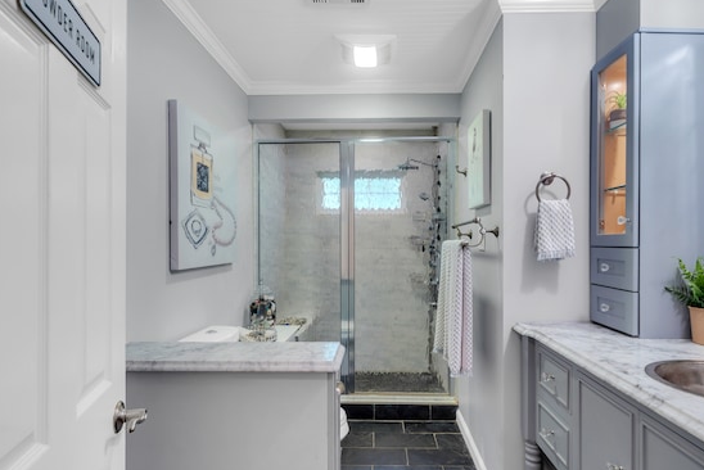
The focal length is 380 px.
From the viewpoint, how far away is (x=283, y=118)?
2929 mm

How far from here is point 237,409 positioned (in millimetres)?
1300

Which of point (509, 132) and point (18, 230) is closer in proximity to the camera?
point (18, 230)

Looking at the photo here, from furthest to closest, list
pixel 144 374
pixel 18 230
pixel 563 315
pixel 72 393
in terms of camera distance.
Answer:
1. pixel 563 315
2. pixel 144 374
3. pixel 72 393
4. pixel 18 230

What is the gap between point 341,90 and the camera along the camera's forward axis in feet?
9.41

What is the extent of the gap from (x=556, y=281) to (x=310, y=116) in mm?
2057

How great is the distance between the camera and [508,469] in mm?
1751

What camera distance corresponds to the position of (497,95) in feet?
6.15

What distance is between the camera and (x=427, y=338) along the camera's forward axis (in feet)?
9.88

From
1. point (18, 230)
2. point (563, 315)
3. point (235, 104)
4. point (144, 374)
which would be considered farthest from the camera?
point (235, 104)

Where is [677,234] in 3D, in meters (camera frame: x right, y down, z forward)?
(1.29, 0.00, 1.44)

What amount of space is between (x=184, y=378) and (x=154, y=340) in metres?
0.44

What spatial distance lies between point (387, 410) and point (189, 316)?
1.66m

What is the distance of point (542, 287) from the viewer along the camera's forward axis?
1746mm

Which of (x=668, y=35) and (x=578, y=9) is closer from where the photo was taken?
(x=668, y=35)

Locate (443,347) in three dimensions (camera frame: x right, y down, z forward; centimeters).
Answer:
(56, 68, 227)

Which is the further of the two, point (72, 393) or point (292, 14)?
point (292, 14)

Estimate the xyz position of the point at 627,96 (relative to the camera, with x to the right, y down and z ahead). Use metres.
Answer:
(1.13, -0.56, 1.50)

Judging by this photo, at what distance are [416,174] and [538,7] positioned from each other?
4.75 feet

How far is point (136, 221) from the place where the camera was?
1594mm

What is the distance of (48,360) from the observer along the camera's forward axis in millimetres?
609

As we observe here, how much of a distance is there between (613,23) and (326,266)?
7.65 feet

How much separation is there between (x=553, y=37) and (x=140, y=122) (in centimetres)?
188
